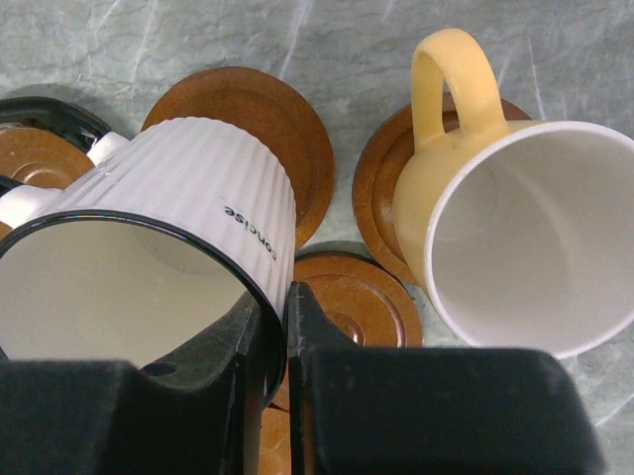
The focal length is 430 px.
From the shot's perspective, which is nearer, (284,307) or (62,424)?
(62,424)

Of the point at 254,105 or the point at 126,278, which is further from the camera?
the point at 254,105

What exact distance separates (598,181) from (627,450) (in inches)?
9.56

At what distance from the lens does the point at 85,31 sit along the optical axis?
0.725 feet

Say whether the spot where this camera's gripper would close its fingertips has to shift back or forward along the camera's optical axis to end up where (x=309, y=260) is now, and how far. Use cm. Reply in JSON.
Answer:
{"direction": "forward", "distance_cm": 9.7}

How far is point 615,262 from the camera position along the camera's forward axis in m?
0.155

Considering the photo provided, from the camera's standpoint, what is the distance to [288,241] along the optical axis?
5.56 inches

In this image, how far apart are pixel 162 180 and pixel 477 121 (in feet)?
0.320

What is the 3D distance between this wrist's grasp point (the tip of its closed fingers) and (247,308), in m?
0.039

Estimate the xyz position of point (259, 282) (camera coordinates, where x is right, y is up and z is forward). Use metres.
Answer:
(-0.015, -0.012, 0.110)

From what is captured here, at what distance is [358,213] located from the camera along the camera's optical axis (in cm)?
23.9

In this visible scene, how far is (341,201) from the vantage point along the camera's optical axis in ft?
0.812

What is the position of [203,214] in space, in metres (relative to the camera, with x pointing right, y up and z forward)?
(-0.029, 0.006, 0.108)

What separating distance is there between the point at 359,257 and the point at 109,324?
0.140m

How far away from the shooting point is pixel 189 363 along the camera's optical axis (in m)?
0.075

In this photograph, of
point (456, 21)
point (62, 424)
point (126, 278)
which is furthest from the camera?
point (456, 21)

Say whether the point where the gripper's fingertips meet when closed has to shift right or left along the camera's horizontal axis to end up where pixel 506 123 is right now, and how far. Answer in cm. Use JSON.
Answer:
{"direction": "right", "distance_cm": 7.4}

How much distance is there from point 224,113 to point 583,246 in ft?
0.578

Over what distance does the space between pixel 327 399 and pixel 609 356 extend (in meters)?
0.312

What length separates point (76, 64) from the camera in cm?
22.5

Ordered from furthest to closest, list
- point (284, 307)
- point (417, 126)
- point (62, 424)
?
point (417, 126), point (284, 307), point (62, 424)

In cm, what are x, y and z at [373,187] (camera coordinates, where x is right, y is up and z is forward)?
(3.1, 2.7, 23.6)

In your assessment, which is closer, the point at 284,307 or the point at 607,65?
the point at 284,307

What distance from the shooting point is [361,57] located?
22.8 cm

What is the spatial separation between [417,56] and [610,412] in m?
0.272

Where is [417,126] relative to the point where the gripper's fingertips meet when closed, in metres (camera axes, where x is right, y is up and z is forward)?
(0.058, 0.069, 0.048)

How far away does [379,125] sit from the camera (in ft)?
0.777
